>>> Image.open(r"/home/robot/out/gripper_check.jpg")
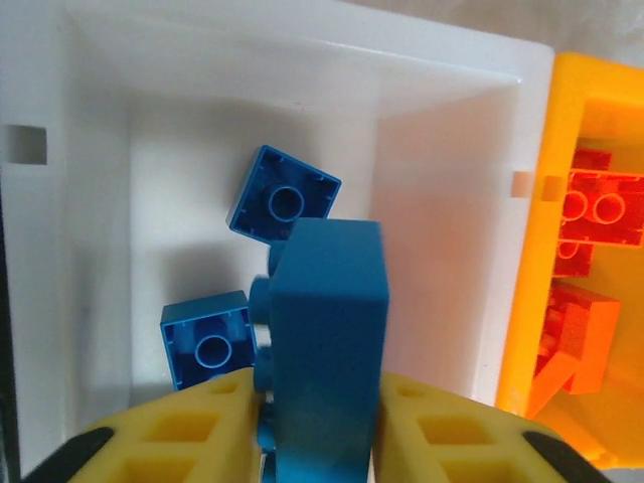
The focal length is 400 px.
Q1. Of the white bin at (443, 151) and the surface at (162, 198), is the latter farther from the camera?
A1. yes

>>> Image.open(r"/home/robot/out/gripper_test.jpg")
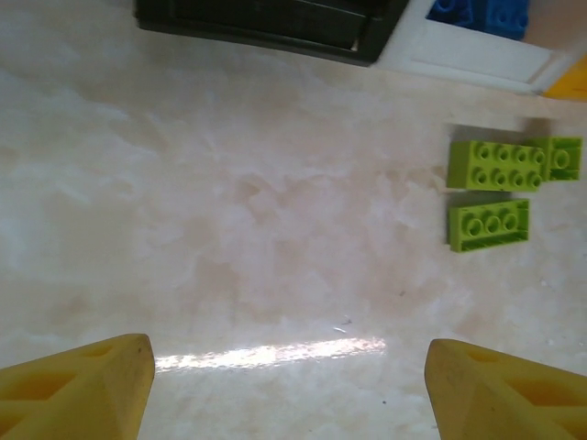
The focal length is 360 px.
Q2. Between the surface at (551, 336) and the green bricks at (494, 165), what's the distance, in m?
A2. around 0.174 meters

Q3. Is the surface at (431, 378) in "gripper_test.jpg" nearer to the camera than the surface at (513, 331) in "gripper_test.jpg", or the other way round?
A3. the surface at (431, 378) in "gripper_test.jpg"

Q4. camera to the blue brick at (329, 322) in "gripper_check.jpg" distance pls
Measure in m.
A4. around 0.065 meters

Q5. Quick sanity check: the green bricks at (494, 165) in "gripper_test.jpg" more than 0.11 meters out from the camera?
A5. yes

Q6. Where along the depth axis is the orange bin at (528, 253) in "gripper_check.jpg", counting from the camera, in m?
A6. around 0.108 meters

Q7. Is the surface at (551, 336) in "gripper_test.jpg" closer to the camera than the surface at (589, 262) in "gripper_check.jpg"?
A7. no

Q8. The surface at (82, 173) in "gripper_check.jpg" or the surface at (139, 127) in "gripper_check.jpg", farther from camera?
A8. the surface at (139, 127) in "gripper_check.jpg"

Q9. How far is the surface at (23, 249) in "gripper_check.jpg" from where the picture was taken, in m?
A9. around 0.073 meters

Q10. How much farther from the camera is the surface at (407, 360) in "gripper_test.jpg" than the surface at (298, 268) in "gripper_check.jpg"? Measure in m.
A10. 0.191 meters

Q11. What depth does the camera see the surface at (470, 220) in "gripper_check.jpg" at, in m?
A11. around 0.116 meters

